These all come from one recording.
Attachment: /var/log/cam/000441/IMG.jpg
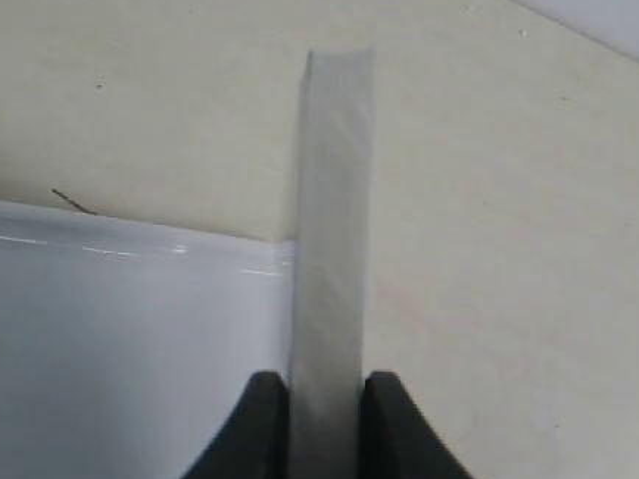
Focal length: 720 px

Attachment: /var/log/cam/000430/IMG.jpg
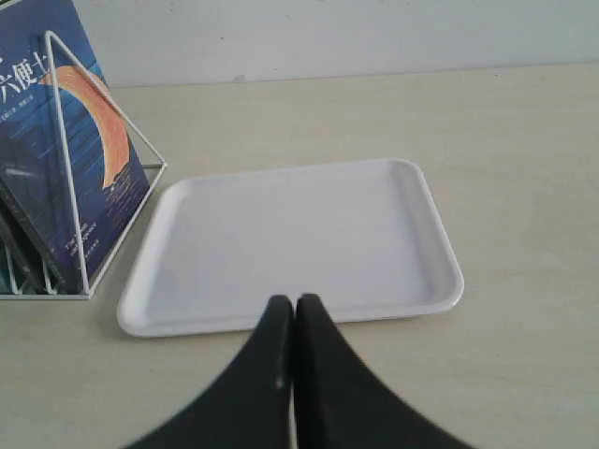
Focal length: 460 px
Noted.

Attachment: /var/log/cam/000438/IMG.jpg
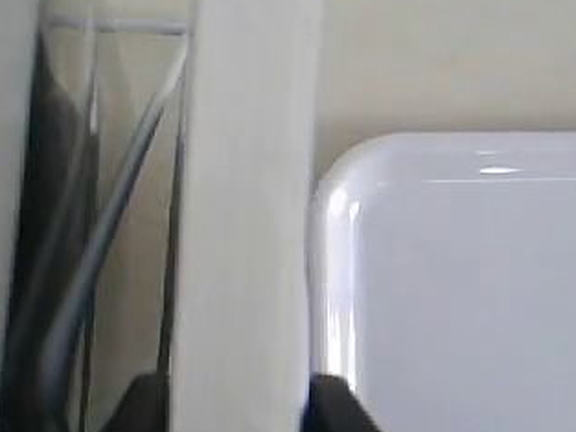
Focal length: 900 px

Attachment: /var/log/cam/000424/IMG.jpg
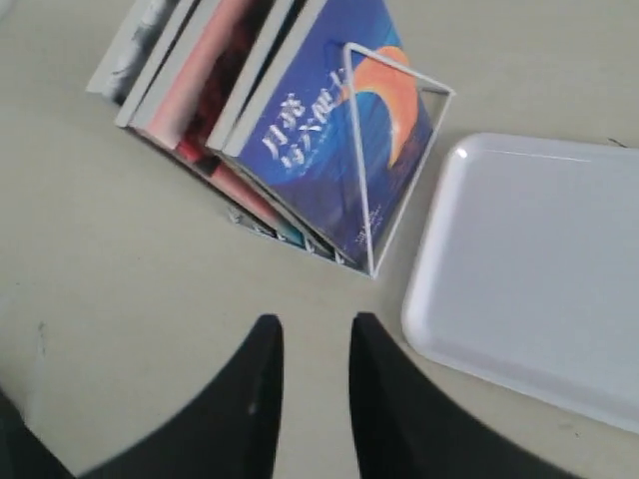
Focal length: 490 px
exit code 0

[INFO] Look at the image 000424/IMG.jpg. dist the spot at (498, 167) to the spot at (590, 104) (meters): 0.094
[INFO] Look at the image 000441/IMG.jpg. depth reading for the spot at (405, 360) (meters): 0.391
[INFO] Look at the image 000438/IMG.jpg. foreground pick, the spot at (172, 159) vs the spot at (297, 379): spot at (297, 379)
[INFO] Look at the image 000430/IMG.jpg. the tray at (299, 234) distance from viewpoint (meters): 0.408
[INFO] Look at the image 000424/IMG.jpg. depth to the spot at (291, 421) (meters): 0.408
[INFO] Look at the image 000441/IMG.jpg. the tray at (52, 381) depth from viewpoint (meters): 0.311
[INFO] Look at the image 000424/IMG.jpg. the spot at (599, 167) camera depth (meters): 0.394
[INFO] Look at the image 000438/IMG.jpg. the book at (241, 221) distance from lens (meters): 0.088
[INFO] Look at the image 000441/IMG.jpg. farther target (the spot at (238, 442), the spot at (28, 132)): spot at (28, 132)
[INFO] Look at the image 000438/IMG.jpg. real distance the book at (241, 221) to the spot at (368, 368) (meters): 0.224
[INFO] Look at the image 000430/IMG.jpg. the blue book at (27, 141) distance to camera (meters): 0.342
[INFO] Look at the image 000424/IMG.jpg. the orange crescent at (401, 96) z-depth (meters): 0.378
